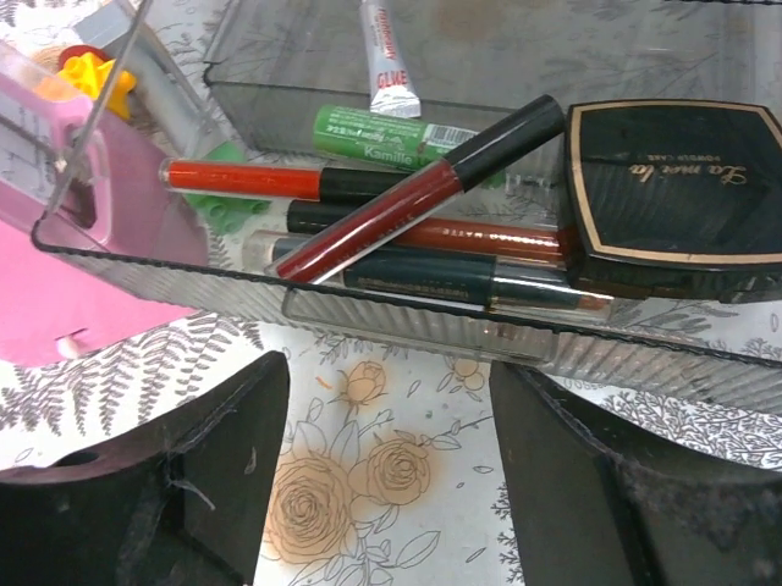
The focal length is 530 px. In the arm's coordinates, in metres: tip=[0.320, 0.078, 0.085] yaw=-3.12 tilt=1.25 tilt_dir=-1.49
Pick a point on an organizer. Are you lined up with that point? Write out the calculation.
Organizer: at (495, 51)
Going straight down, the gripper lands at: (421, 410)
Offset right in the image ≈ 0.044 m
Offset up in the image ≈ 0.189 m
Image right, in the arm's axes = (cos(yaw), sin(yaw)) = (cos(-3.12), sin(-3.12)) = (-1.000, -0.022)
Image up, in the arm's axes = (-sin(yaw), cos(yaw)) = (0.022, -1.000)
Move = offset right · image right + offset up · image up = 0.044 · (-1.000, -0.022) + 0.189 · (0.022, -1.000) = (-0.040, -0.190) m
Target = tip + move = (0.320, 0.078) + (-0.040, -0.190) = (0.280, -0.112) m
Length of the move = √((-0.040)² + (-0.190)²) = 0.194 m
Lined up (within 0.02 m)? 0.194 ≥ 0.02, so no
